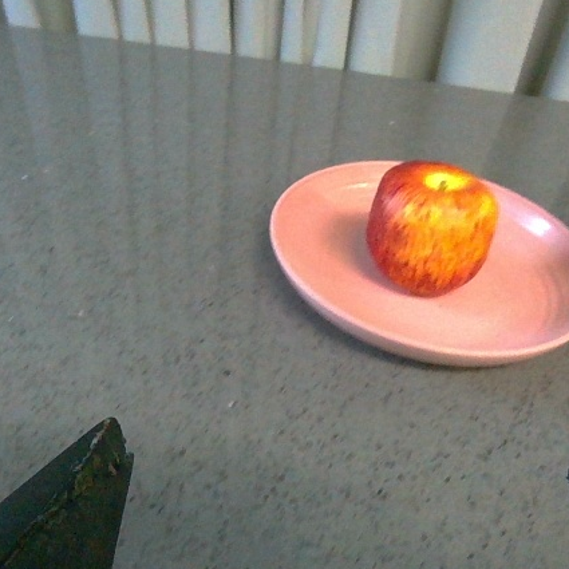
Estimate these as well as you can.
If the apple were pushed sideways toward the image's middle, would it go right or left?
Left.
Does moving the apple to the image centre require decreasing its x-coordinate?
Yes.
